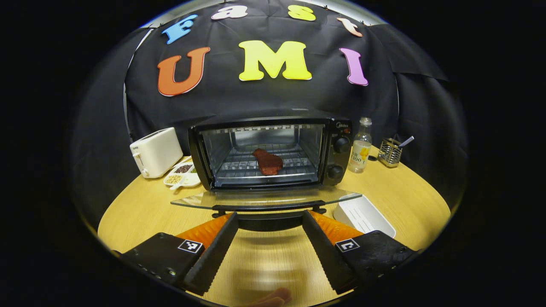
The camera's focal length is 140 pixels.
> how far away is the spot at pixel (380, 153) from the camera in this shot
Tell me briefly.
Approximately 408 mm.
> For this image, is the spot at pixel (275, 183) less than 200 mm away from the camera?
No.
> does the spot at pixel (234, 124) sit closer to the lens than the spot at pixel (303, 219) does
No.
